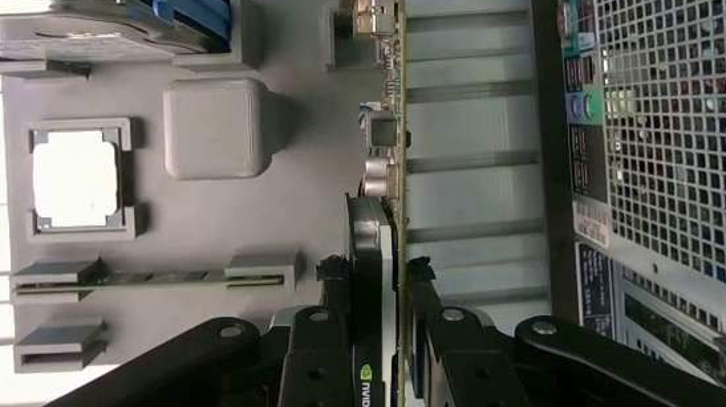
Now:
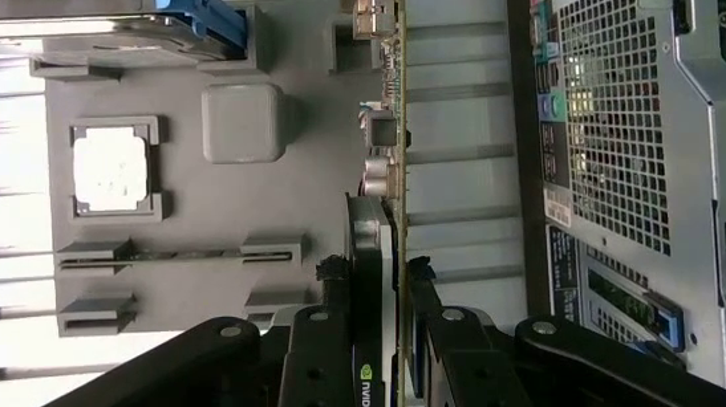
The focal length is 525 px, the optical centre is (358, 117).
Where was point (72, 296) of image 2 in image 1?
[32, 325]
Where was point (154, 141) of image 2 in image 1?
[126, 146]
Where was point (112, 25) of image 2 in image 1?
[48, 3]
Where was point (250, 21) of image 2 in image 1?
[234, 8]
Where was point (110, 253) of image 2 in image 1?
[74, 277]
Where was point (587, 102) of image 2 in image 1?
[633, 102]
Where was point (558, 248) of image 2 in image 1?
[589, 269]
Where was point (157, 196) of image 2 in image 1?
[129, 210]
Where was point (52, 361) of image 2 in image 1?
[11, 397]
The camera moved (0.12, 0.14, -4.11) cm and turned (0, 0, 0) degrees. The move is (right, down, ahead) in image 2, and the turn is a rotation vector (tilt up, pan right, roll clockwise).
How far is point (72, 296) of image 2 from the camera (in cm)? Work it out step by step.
In image 1: (32, 325)
Lens distortion: small
Without the rotation = (32, 325) rotated by (0, 0, 0) degrees = (32, 325)
Disparity in x = 32 − 72 = -40 px
Pixels from centre = 32 − 358 = -326 px
Depth = (focal length × move right − pixels from centre × move ahead) / disparity = (525 × 0.12 − (-326) × (-4.11)) / (-40) = (63 − 1339.86) / (-40) = -1276.86 / (-40) = 31.9 cm
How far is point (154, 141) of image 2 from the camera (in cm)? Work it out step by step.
In image 1: (126, 146)
Lens distortion: small
Without the rotation = (126, 146) rotated by (0, 0, 0) degrees = (126, 146)
Disparity in x = 126 − 154 = -28 px
Pixels from centre = 126 − 358 = -232 px
Depth = (focal length × move right − pixels from centre × move ahead) / disparity = (525 × 0.12 − (-232) × (-4.11)) / (-28) = (63 − 953.52) / (-28) = -890.52 / (-28) = 31.8 cm
